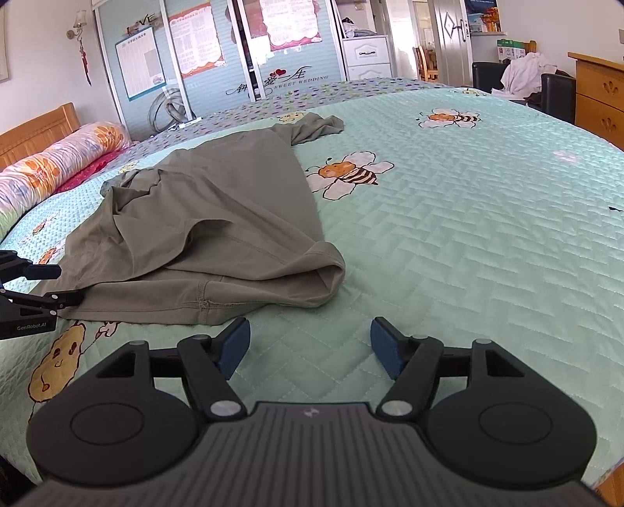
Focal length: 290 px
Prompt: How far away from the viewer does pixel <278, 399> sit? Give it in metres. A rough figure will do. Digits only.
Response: 0.13

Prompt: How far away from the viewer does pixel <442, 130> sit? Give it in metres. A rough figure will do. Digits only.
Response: 0.43

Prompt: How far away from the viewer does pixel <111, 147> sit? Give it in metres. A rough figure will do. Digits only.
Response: 1.27

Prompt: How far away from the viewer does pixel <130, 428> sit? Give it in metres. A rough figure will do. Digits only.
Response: 0.04

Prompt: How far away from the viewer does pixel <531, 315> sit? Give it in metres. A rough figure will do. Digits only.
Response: 0.13

